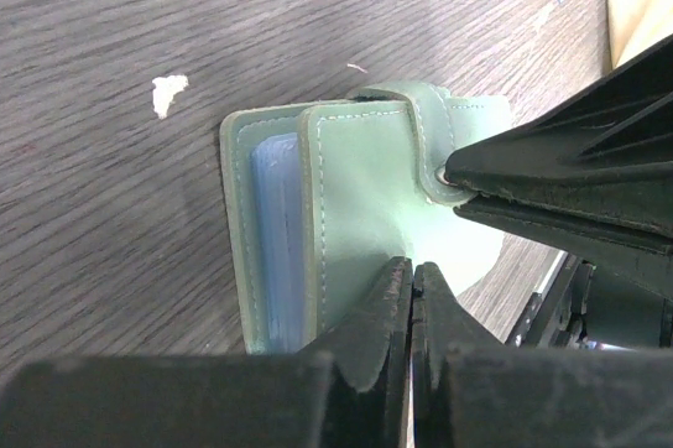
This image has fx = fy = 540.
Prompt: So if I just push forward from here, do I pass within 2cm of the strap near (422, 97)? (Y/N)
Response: N.

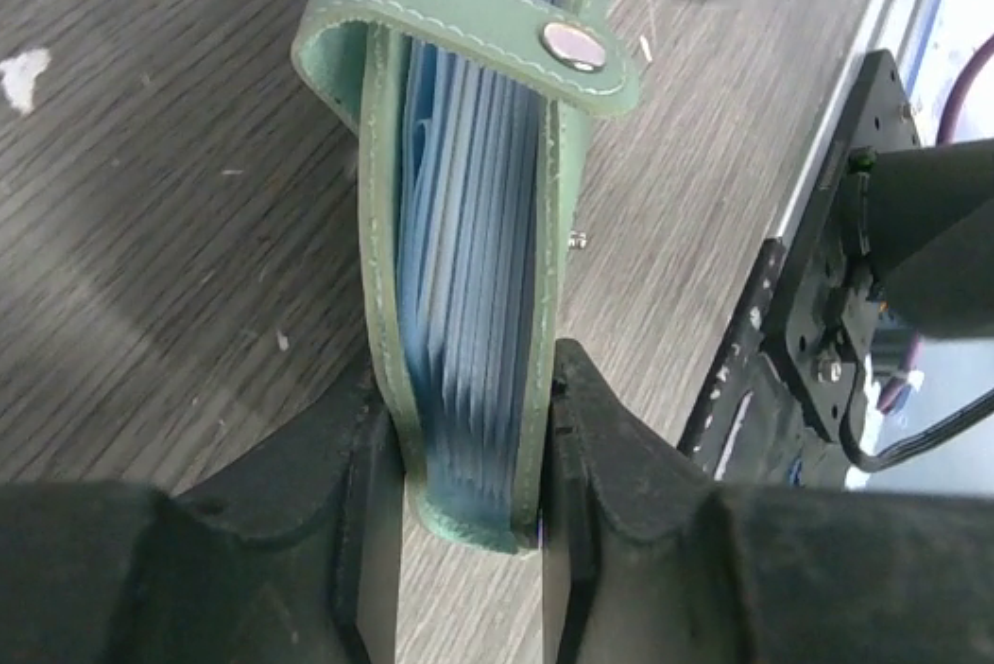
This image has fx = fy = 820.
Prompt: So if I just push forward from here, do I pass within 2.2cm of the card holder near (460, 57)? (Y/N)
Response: N.

